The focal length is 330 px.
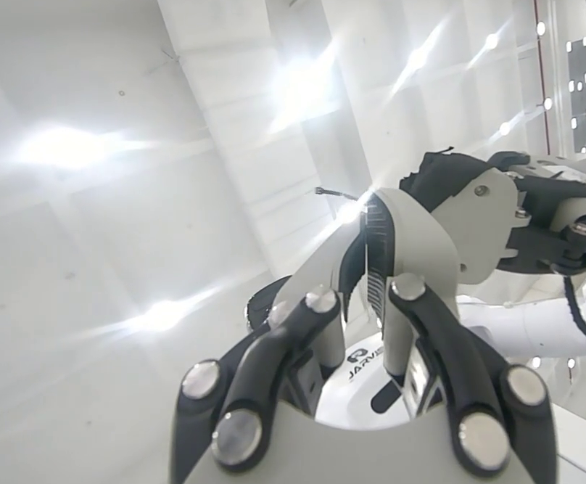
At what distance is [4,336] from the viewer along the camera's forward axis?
2.403m

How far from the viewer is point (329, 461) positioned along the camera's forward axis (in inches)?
2.55

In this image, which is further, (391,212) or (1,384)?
(1,384)

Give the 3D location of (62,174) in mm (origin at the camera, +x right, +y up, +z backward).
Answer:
(-1396, 452, -2373)

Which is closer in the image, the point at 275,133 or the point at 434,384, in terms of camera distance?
the point at 434,384

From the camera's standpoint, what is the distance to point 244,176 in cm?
268.4

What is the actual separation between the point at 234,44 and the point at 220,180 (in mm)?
1063

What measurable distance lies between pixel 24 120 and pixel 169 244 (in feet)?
3.609

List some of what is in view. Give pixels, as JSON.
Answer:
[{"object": "zip tie", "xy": [326, 191]}]

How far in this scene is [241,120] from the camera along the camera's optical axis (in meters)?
2.604

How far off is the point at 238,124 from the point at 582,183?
105.80 inches

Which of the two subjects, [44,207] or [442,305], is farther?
[44,207]

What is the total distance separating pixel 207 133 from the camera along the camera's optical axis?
268.0cm

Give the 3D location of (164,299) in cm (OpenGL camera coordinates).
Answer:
(-91.1, -40.5, -276.9)

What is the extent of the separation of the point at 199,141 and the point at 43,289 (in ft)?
4.407

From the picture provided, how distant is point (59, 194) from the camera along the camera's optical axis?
2.404 meters

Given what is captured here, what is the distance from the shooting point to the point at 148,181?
8.490ft

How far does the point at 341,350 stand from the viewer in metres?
0.106
